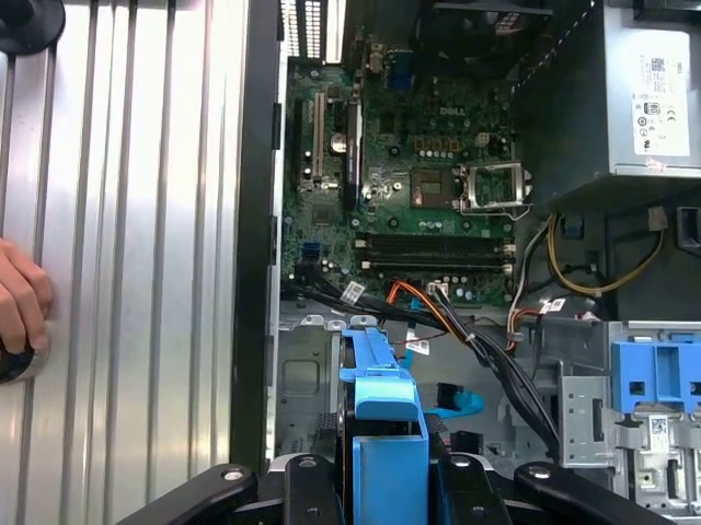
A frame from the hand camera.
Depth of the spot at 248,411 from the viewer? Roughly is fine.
10 inches
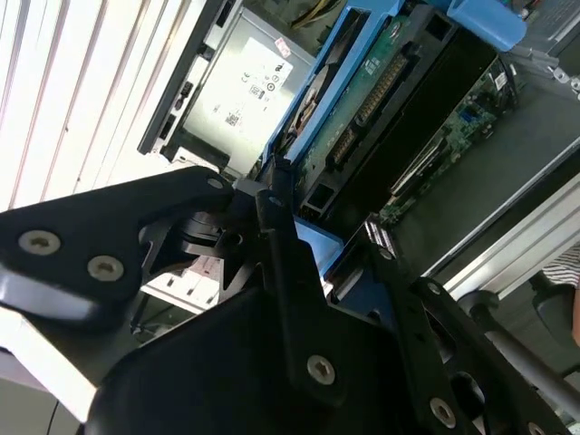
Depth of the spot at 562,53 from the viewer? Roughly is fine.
12 inches
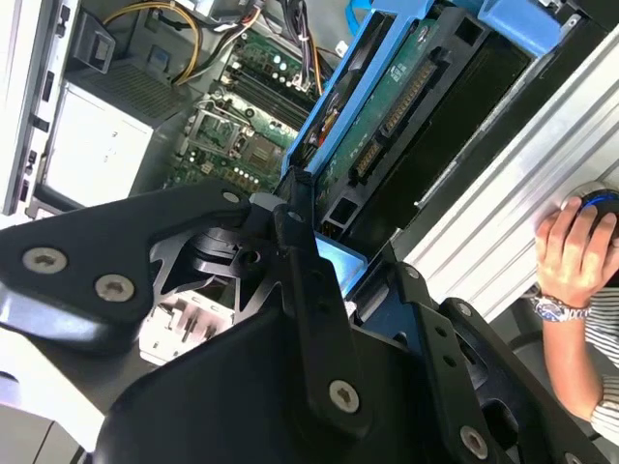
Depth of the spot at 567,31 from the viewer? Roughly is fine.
11 inches
